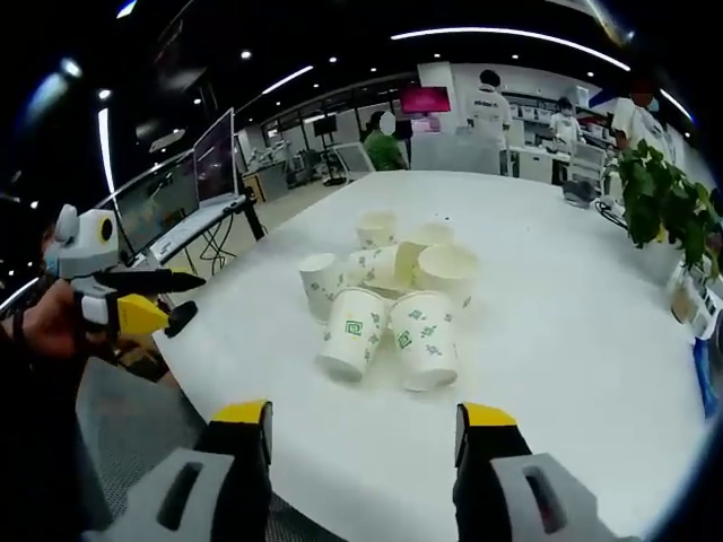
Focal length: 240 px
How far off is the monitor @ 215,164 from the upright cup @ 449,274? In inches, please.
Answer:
Close to 25.8 in.
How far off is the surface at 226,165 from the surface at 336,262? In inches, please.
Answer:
Close to 17.3 in.
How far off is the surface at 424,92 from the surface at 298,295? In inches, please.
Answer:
Close to 114.2 in.
